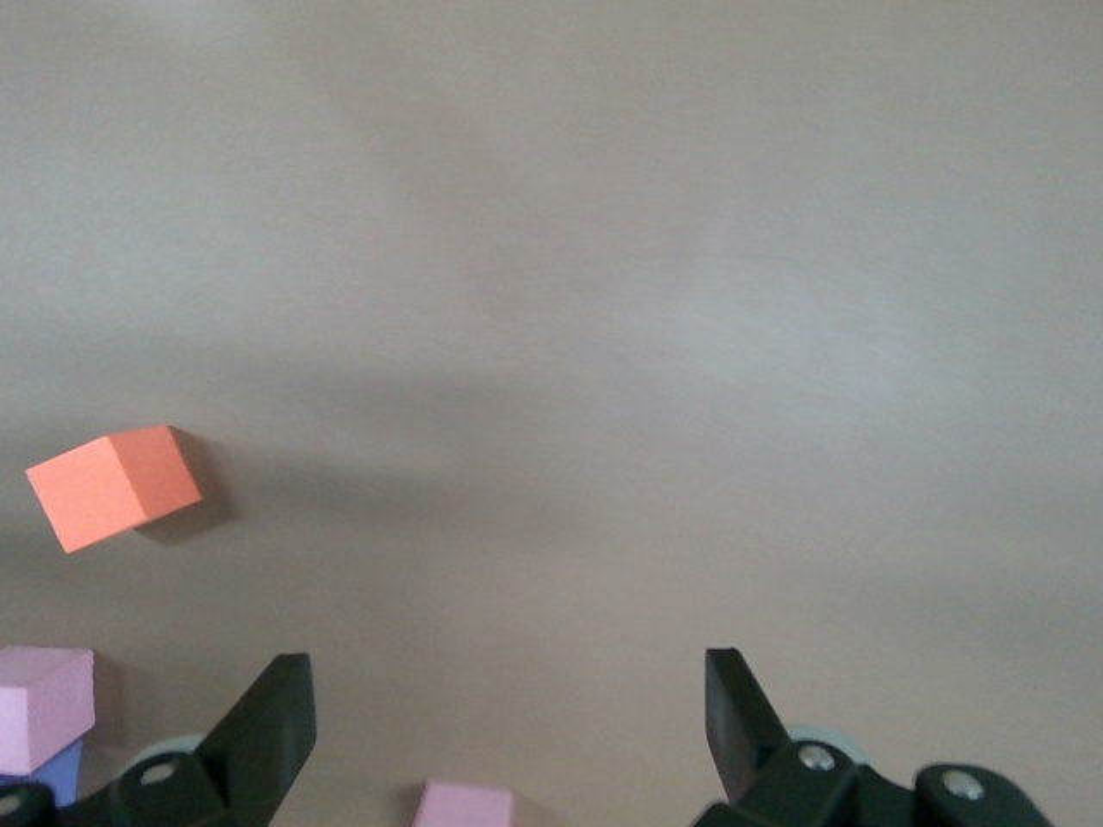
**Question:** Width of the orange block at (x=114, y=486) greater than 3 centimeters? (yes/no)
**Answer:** yes

